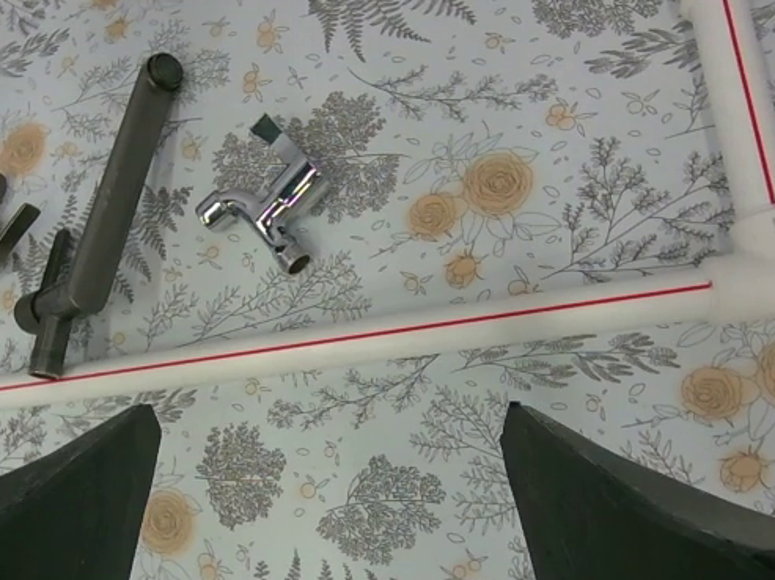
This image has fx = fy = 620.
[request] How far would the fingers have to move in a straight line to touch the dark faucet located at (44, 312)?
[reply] That's about 12.2 inches.
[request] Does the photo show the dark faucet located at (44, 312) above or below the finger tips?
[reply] The dark faucet located at (44, 312) appears above the finger tips in the photo.
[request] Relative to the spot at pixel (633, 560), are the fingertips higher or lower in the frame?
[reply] In the frame, the fingertips appear higher than the spot at pixel (633, 560).
